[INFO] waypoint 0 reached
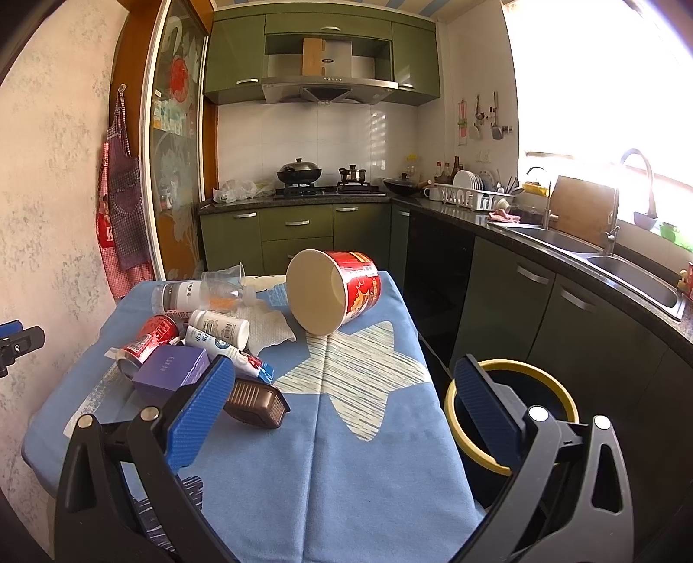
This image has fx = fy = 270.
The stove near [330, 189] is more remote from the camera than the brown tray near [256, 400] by 5.1 feet.
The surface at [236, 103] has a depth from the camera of 5.4 feet.
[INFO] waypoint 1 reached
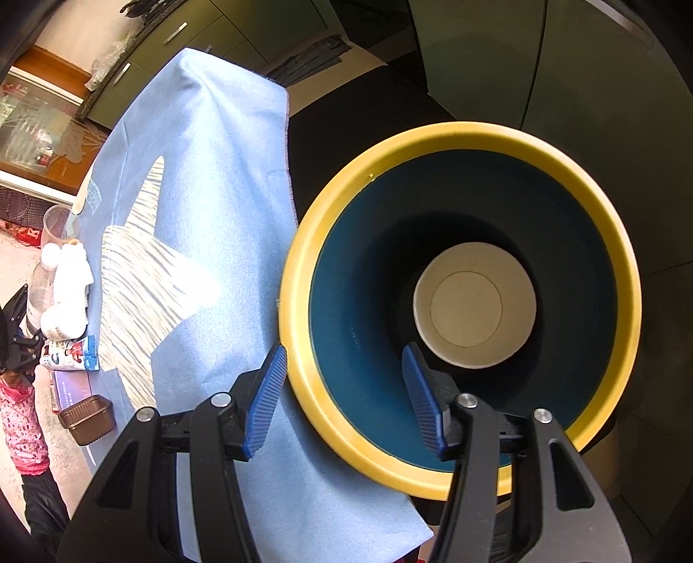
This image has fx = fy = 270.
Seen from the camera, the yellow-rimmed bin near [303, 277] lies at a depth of 0.5 feet.
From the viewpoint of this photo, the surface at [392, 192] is 0.6 feet away.
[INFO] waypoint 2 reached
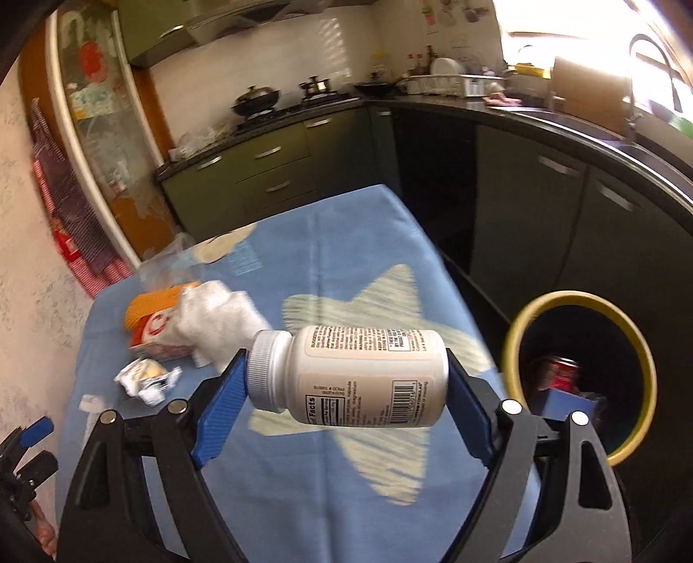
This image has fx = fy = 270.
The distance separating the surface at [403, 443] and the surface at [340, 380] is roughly 0.4 feet.
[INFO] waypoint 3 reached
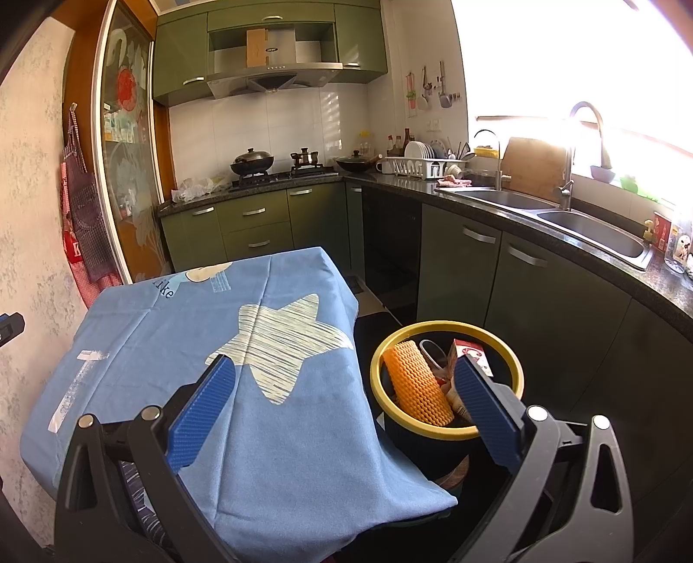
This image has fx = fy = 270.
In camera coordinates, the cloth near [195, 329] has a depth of 1.3 feet.
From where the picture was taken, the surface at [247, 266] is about 1.9 feet away.
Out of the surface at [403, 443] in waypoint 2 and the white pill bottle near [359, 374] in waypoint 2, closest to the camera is the white pill bottle near [359, 374] in waypoint 2.
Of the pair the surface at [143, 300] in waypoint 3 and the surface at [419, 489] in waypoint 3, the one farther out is the surface at [143, 300] in waypoint 3.
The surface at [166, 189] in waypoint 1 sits 0.5 feet from the camera.
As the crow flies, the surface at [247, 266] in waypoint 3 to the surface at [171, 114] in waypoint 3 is 6.5 feet.
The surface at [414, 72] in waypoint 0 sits 4.8 feet from the camera.
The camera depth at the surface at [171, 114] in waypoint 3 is 4.8 feet.
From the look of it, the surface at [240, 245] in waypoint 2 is 1.2 feet from the camera.
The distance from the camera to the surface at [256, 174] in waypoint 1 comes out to 0.8 feet.
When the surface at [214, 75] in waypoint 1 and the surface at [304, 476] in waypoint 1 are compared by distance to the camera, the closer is the surface at [304, 476] in waypoint 1.
